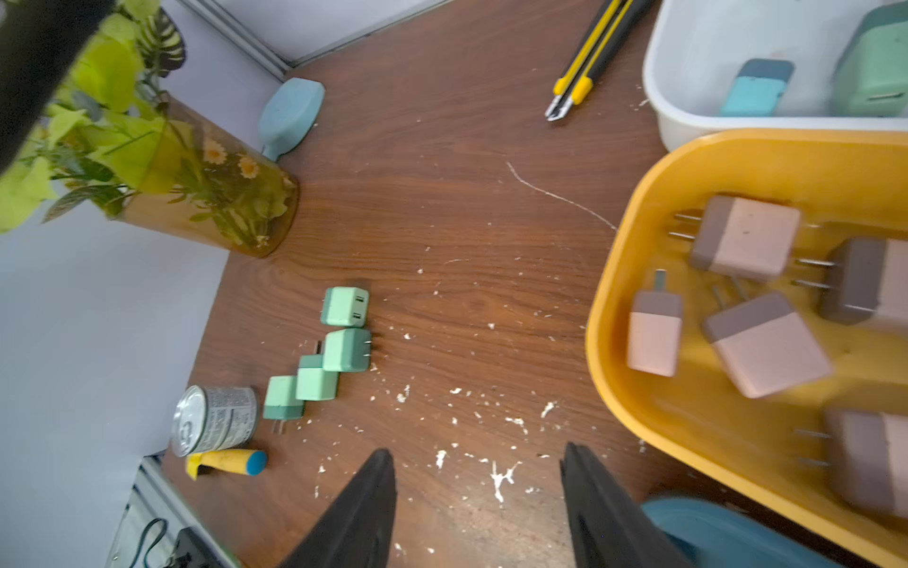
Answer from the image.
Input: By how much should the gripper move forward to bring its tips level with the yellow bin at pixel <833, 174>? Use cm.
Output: approximately 11.2 cm
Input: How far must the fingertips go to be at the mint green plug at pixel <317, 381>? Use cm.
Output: approximately 31.8 cm
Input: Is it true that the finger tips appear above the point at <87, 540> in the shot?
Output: yes
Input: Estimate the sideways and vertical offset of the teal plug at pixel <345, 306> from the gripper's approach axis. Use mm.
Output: 144 mm to the left, then 97 mm down
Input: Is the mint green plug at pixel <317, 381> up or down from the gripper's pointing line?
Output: down
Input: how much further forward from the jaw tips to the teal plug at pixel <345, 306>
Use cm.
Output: approximately 25.6 cm
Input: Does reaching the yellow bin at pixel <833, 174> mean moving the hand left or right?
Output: right
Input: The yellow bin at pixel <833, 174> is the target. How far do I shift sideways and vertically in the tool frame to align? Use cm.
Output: 19.0 cm to the right, then 6.3 cm up
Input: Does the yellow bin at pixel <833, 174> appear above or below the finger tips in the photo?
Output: above
